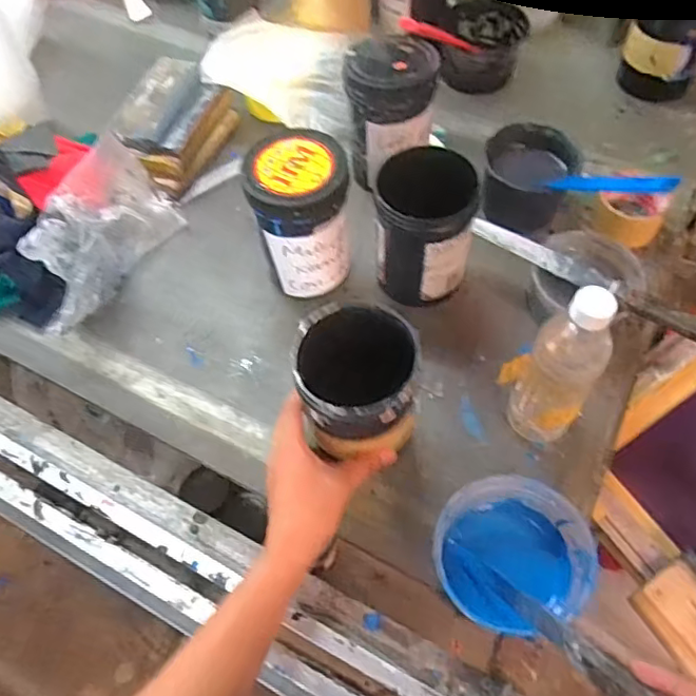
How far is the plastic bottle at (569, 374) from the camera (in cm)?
55.2
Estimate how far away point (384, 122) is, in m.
0.692
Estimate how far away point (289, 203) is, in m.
0.633
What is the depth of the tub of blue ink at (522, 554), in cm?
53.4
